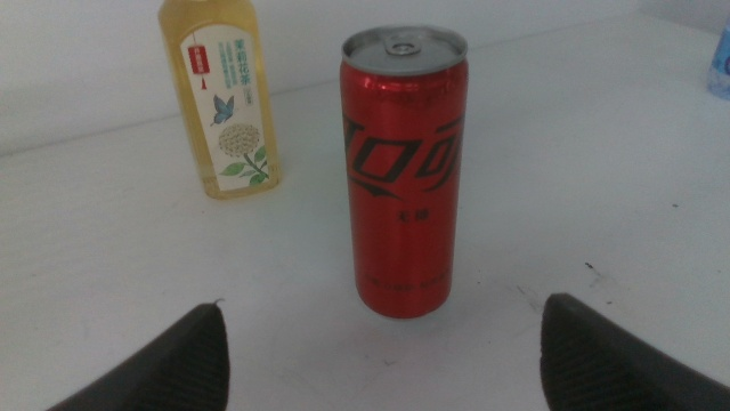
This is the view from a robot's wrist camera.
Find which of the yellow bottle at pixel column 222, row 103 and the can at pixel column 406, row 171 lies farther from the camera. yellow bottle
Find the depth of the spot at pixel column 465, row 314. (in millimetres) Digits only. 289
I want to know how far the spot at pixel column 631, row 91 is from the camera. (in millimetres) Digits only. 522
